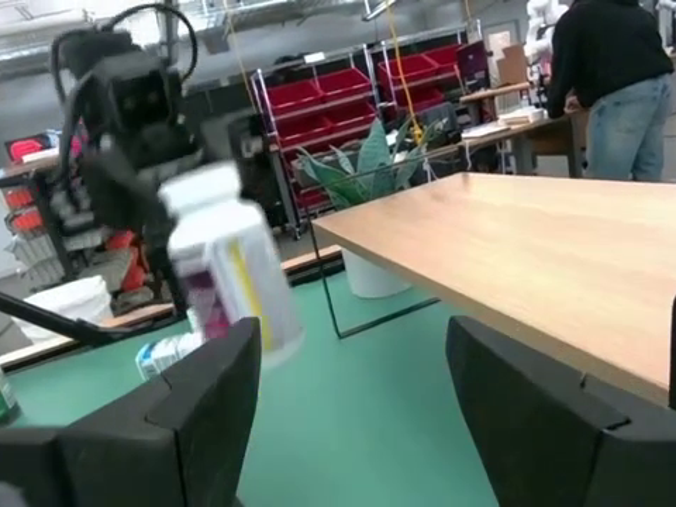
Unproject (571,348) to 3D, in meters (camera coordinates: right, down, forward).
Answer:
(0.091, 0.037, 0.184)

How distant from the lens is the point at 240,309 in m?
0.28

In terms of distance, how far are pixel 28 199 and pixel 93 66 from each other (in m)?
2.41

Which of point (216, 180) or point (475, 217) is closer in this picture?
point (216, 180)

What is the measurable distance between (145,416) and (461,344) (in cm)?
6.6

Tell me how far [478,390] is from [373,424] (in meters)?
0.32

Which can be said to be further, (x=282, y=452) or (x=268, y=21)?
(x=268, y=21)

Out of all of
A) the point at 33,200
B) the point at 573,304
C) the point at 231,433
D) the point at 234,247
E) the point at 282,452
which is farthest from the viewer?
the point at 33,200

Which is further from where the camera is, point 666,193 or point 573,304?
point 666,193

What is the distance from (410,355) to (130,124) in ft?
1.11

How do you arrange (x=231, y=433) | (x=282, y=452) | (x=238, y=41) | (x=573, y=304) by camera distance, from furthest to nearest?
(x=238, y=41) → (x=282, y=452) → (x=573, y=304) → (x=231, y=433)

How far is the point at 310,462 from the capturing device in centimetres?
35.8

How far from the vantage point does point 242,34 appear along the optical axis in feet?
14.59

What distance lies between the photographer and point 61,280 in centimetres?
242.1

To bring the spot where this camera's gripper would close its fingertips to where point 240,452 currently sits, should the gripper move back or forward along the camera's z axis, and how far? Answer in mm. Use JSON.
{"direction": "back", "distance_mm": 25}

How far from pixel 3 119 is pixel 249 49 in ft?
8.05

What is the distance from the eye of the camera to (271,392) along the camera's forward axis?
0.46 meters

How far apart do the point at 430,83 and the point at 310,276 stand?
397.8 cm

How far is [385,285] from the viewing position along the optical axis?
613mm

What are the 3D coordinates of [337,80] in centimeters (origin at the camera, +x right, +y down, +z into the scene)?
(-1.4, -162.8, 431.0)

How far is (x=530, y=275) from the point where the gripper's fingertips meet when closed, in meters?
0.17

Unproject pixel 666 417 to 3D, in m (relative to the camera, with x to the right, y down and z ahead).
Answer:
(0.044, 0.022, 0.063)

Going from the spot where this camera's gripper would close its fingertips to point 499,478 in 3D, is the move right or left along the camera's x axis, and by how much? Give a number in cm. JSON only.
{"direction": "right", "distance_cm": 2.6}

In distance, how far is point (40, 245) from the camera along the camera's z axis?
7.688 feet

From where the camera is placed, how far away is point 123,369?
575mm

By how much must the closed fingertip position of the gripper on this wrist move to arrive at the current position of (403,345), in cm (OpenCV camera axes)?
(6.6, 8.0, 38.4)

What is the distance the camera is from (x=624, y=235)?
270 mm
